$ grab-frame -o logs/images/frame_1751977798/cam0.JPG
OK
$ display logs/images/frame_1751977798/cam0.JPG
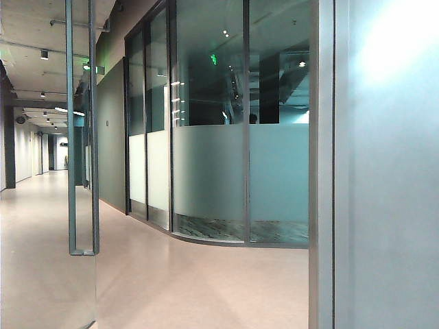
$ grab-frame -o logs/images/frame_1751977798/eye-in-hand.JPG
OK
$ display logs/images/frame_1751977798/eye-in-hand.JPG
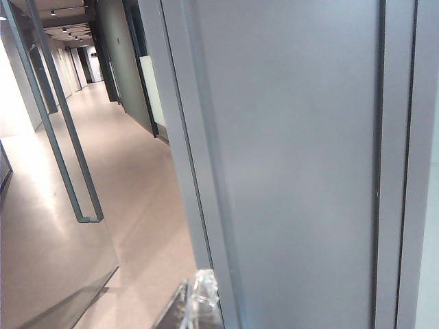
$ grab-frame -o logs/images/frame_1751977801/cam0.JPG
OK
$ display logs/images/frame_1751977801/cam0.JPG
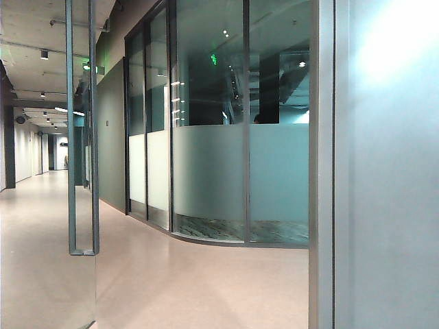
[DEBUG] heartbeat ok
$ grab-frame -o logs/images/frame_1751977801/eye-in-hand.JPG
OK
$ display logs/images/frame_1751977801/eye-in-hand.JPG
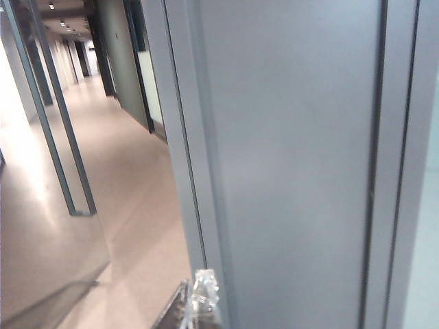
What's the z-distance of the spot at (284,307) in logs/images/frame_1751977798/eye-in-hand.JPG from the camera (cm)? about 49.2 cm
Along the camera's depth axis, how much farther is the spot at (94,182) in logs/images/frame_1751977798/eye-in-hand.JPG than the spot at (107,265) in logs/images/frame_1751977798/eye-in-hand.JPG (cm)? about 137.0 cm
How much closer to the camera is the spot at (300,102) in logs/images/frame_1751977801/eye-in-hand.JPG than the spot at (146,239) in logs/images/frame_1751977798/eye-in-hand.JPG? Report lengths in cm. 177.1 cm
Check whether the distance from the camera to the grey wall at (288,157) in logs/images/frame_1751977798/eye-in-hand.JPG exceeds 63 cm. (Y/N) N
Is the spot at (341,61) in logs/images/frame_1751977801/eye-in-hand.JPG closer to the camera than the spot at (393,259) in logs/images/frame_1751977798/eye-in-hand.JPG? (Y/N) Y
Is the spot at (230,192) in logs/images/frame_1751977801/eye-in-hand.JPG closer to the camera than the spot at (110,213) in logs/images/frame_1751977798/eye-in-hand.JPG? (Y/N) Y
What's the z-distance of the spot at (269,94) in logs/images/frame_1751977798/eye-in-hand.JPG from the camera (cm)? about 37.3 cm
